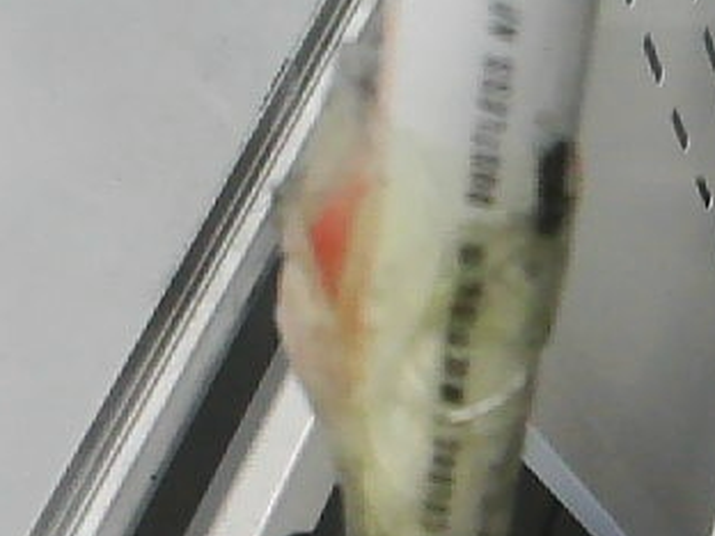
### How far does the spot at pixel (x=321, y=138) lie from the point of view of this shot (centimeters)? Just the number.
9.9

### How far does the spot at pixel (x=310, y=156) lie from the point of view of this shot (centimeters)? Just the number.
10.3

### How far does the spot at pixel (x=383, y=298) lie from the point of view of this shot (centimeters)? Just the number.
9.1

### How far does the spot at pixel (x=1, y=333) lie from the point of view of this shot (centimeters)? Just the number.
19.4

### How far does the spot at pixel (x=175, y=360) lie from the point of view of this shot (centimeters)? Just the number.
22.1

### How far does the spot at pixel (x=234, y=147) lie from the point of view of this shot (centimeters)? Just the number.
23.0

